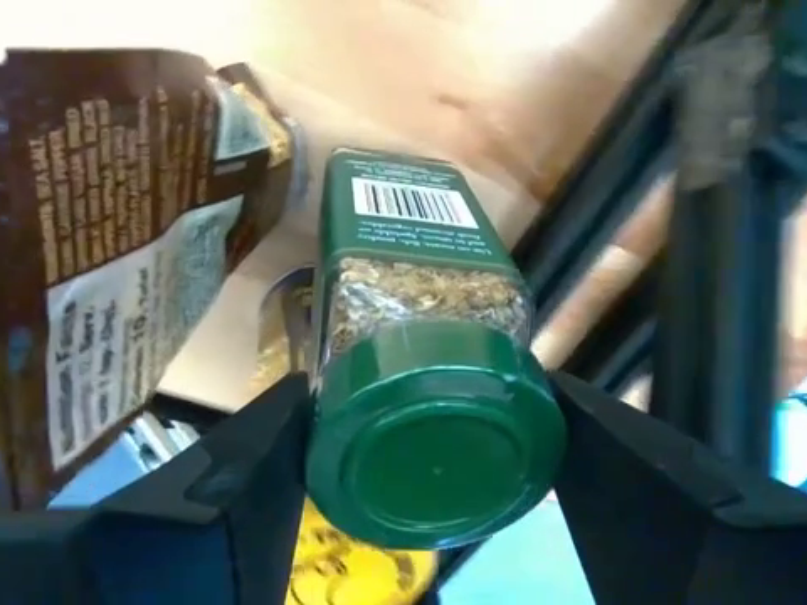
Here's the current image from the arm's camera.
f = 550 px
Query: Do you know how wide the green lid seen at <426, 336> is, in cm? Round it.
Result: 4
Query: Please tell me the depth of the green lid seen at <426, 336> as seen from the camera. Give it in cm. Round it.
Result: 9
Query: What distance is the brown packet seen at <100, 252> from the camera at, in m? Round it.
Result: 0.09
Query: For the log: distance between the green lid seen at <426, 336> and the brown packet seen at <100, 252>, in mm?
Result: 56
